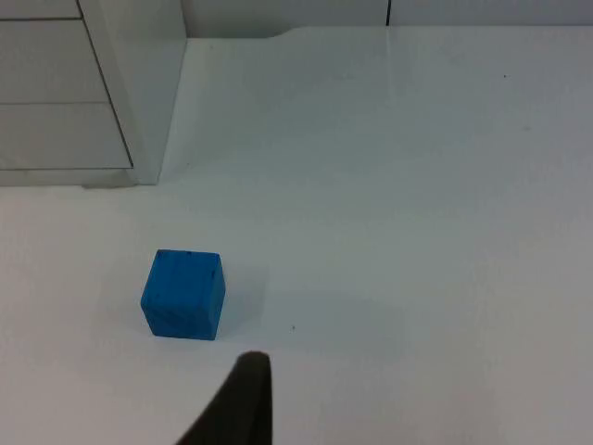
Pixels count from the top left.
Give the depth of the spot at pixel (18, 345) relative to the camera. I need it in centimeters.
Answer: 44.7 cm, roughly.
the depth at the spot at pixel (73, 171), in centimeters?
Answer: The spot at pixel (73, 171) sits about 54.3 cm away.
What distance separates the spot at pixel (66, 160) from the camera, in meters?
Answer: The depth is 0.533 m.
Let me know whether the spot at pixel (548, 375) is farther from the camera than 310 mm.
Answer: yes
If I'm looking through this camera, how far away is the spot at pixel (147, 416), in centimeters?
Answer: Somewhere near 40.7 cm.
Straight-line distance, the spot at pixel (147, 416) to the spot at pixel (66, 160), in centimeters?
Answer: I get 26.1 cm.
